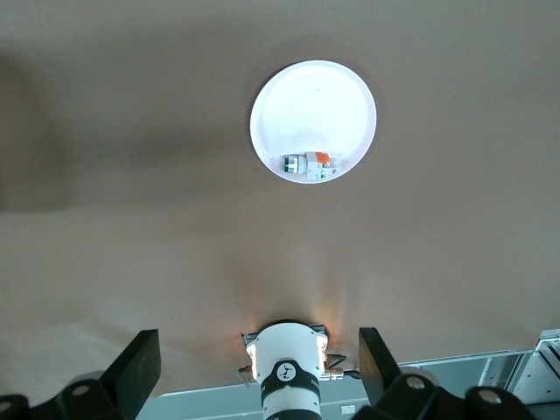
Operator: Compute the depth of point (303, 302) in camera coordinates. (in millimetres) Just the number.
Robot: 729
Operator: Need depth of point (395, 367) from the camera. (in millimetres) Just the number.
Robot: 115
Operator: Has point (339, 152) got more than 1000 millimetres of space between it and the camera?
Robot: Nope
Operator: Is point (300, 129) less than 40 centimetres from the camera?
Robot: Nope
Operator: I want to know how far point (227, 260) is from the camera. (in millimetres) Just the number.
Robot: 652
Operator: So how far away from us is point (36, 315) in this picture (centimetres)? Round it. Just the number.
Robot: 70
